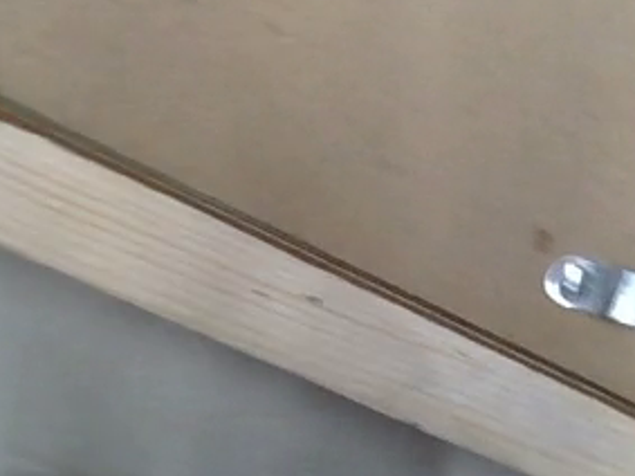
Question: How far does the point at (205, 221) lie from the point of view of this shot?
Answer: From the lens, the point at (205, 221) is about 13.0 centimetres away.

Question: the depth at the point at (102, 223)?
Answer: The distance from the camera to the point at (102, 223) is 12.8 centimetres.

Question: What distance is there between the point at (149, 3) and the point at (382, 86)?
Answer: The actual distance between the point at (149, 3) and the point at (382, 86) is close to 3.2 centimetres.

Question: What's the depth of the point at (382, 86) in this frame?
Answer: In camera coordinates, the point at (382, 86) has a depth of 13.3 centimetres.

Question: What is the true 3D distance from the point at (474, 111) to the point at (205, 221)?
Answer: The point at (474, 111) and the point at (205, 221) are 4.0 centimetres apart.

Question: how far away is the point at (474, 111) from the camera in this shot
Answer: The range from the camera to the point at (474, 111) is 13.7 centimetres.

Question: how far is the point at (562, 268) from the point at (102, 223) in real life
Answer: The distance of the point at (102, 223) from the point at (562, 268) is about 6.7 centimetres.

